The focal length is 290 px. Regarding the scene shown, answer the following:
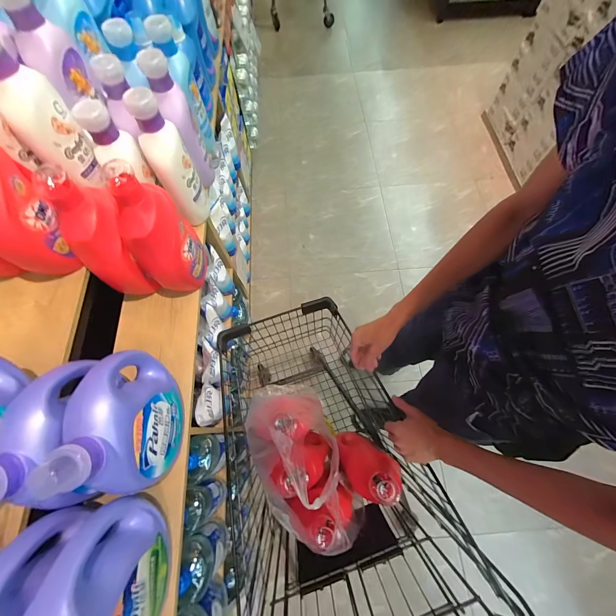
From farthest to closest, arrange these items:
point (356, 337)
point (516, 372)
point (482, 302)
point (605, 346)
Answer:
point (356, 337) > point (482, 302) > point (516, 372) > point (605, 346)

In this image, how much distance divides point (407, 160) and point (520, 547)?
2069mm

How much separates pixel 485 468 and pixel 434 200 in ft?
5.447

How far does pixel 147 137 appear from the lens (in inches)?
24.42

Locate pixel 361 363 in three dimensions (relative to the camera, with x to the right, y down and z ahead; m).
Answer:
(0.111, 0.116, 0.594)

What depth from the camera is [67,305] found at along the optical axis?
0.617 meters

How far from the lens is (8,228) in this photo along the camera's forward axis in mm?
507

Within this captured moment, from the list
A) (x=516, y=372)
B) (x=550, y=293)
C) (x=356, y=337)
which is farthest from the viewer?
(x=356, y=337)

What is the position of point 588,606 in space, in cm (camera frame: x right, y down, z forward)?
(110.2, 117.6, 112.7)

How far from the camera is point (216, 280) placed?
3.117ft

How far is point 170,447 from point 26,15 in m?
0.870

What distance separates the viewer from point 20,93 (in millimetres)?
498

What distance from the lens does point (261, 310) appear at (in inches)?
57.67

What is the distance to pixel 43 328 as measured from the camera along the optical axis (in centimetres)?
59.1

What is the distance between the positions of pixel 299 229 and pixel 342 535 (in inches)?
56.71

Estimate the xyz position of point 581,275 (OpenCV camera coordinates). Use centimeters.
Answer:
(21.8, -2.5, 22.8)

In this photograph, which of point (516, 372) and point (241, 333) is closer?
point (516, 372)

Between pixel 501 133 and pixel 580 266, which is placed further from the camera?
pixel 501 133

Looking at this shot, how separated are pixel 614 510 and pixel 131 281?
2.919 feet

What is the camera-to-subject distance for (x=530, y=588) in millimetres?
1072

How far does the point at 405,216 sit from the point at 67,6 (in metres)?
1.568

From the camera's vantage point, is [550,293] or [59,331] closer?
[550,293]

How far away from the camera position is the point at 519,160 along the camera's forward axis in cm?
175.4
